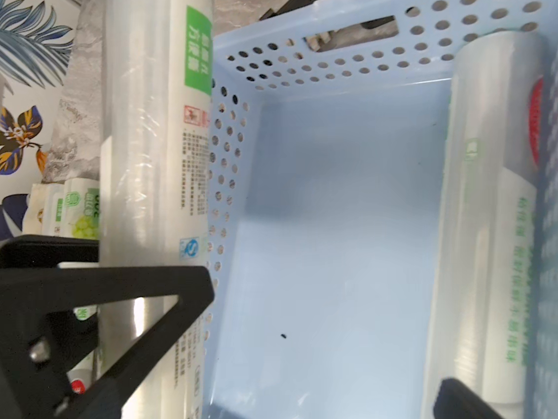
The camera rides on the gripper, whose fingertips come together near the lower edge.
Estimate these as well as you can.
(1) What's the left-right separation from the fingertips to the basket located at (330,125)? I need it in cm. Leave out the unit. Use signs: + is right.
Solution: 4.0
(2) From the jaws, how far left or right is the plastic wrap located at (478,335)? I need it in cm. Leave out the unit. Count right as positive.
Solution: 10.2
(3) Q: Based on the wrist camera image, which vertical direction must the end effector shift to point directly at the basket located at (330,125)?
Solution: up
(4) Along the approach vector, what's the offset from the TCP to the plastic wrap located at (478,335)? I need it in cm. Leave out the unit.
Solution: 6.7
(5) How much approach distance remains between the fingertips and the basket located at (330,125)? I need it in cm. Leave out the unit.
Solution: 23.8
